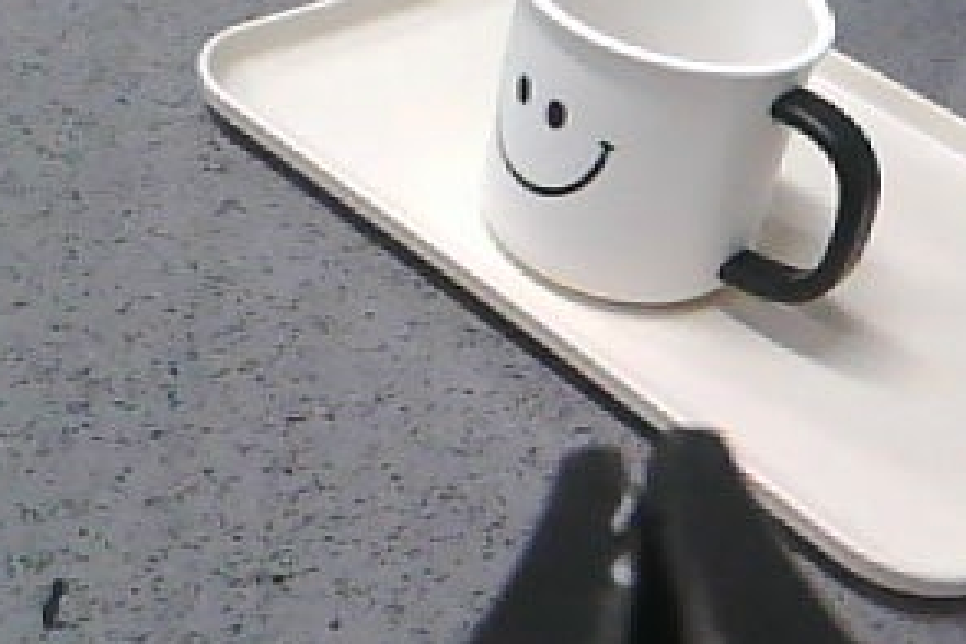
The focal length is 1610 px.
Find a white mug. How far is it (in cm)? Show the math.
Position in the image: (622, 100)
Edge pixels: (498, 91), (866, 140)
Span in pixels = sqrt((866 - 498)**2 + (140 - 91)**2) = 371 px
Real span ~ 10.5 cm
Distance from the camera = focal length * real span / span in pixels = 1610 * 10.5 / 371 = 45.6 cm
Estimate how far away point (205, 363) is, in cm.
42.2
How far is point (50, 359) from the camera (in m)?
0.41
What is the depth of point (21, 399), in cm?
39.7
